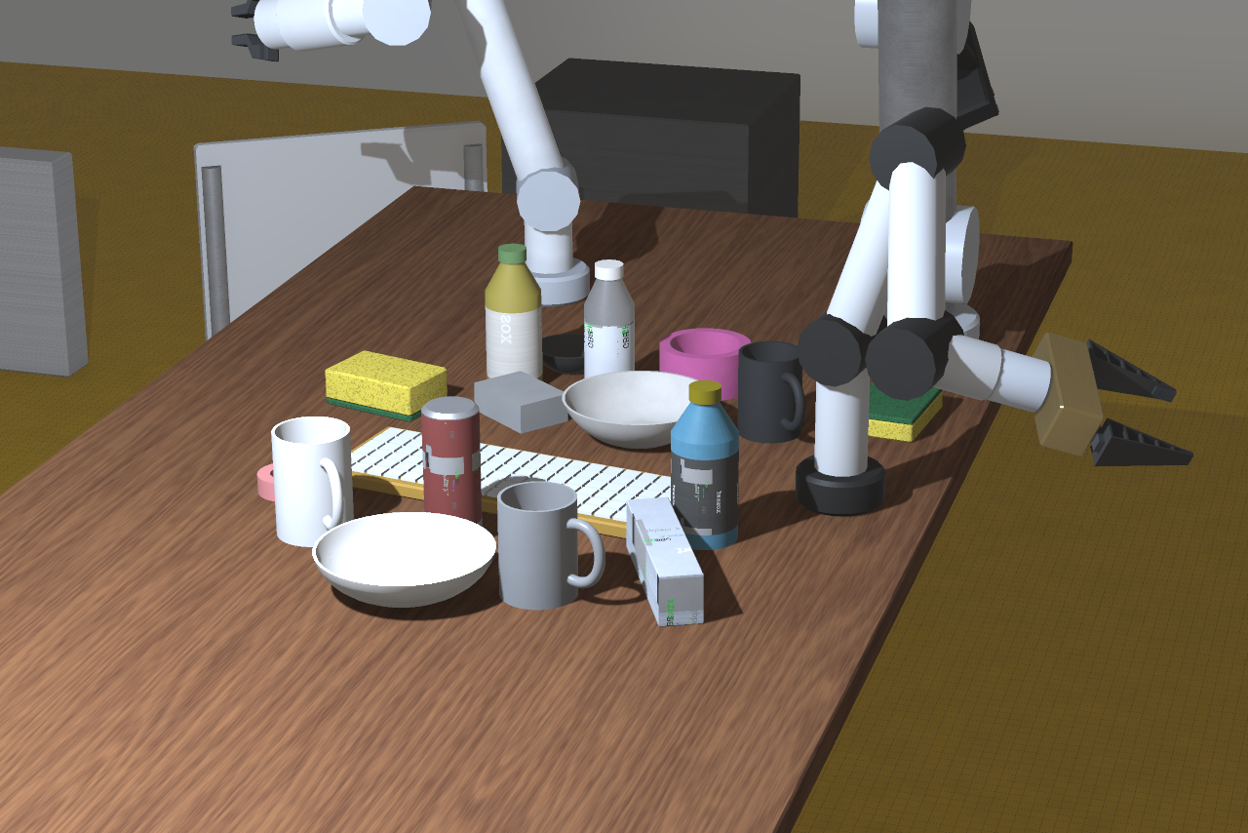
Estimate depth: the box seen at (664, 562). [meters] 2.37 m
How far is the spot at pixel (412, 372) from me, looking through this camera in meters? 2.85 m
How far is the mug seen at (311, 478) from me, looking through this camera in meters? 2.50 m
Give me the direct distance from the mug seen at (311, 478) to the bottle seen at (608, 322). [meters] 0.46 m
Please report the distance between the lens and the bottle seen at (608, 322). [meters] 2.83 m
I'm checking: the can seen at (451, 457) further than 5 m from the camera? no
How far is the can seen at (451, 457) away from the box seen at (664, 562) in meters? 0.24 m
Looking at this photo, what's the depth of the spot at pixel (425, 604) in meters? 2.37 m
